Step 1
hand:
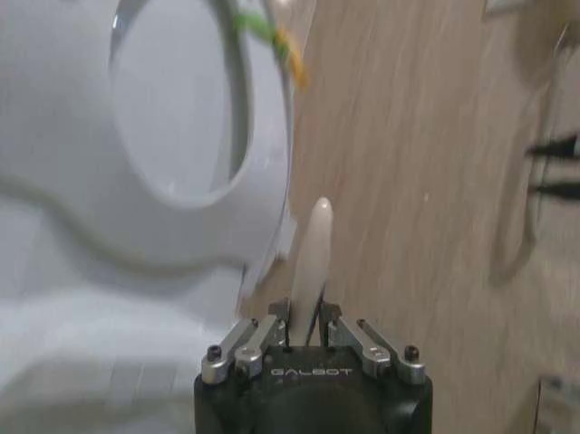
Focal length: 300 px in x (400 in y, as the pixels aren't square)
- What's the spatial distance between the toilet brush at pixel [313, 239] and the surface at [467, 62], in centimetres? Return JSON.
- {"result_cm": 65.5}
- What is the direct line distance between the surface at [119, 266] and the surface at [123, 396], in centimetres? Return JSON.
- {"result_cm": 11.6}
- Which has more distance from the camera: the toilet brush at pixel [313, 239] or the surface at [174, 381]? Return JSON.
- {"result": "surface at [174, 381]"}
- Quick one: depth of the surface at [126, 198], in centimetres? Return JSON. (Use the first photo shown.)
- {"result_cm": 34.2}
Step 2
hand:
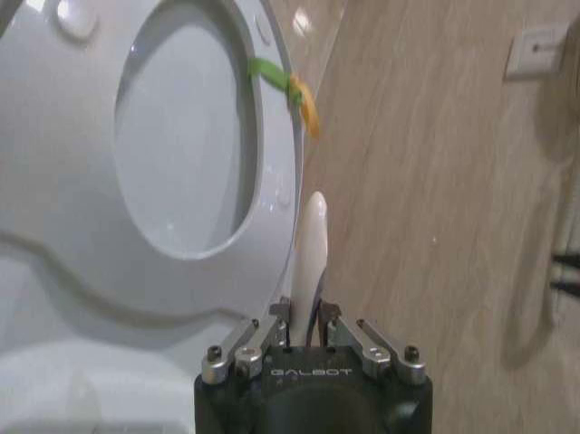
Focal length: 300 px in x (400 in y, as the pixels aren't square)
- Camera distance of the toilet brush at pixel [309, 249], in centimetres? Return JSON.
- {"result_cm": 19.2}
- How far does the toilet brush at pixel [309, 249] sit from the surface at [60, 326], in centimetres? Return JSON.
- {"result_cm": 30.1}
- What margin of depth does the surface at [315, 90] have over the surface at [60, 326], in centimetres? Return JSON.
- {"result_cm": 69.7}
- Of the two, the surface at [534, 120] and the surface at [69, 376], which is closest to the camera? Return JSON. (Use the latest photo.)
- {"result": "surface at [69, 376]"}
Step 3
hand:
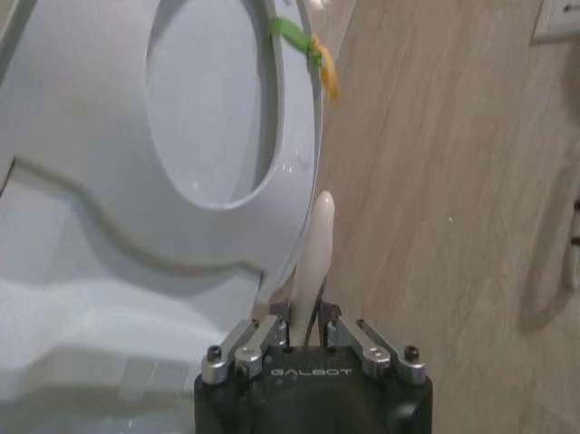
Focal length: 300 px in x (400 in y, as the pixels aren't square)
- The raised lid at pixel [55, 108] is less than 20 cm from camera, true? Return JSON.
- {"result": false}
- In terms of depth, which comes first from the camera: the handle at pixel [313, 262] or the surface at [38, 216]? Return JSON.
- {"result": "handle at pixel [313, 262]"}
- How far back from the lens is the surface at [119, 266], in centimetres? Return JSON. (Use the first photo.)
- {"result_cm": 36.9}
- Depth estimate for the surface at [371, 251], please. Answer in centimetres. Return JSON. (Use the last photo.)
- {"result_cm": 73.9}
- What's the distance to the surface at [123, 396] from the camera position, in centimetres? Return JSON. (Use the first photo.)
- {"result_cm": 33.4}
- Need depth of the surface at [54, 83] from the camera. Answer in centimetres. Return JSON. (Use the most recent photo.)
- {"result_cm": 27.0}
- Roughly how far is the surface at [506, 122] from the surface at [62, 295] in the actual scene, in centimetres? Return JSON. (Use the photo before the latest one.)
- {"result_cm": 78.5}
